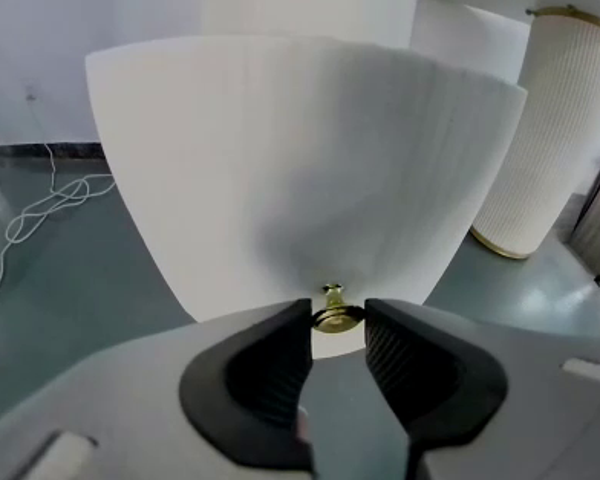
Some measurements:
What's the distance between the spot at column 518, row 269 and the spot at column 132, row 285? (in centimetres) roughly 109.8 centimetres
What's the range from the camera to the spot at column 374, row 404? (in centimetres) roughly 40.3 centimetres
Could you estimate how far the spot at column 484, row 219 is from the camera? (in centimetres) roughly 60.5 centimetres
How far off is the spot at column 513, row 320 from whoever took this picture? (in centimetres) roughly 47.4 centimetres
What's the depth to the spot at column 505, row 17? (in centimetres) roughly 36.5 centimetres
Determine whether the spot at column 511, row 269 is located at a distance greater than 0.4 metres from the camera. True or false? true
